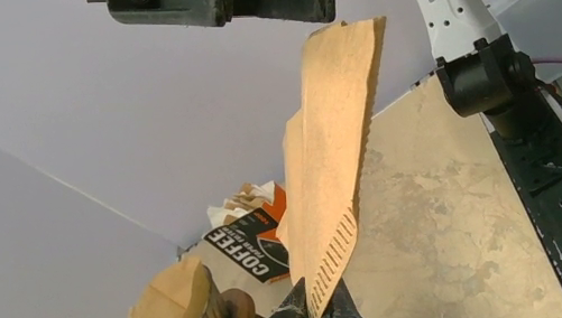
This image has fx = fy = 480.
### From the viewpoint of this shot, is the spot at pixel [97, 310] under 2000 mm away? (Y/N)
Y

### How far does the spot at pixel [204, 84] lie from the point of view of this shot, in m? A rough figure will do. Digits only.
0.88

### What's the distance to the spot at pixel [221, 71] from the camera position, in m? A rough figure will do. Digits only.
0.86

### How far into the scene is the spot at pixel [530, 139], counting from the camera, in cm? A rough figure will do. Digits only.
54

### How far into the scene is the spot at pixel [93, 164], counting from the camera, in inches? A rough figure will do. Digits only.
39

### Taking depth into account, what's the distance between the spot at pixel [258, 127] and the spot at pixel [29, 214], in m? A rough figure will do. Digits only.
0.44

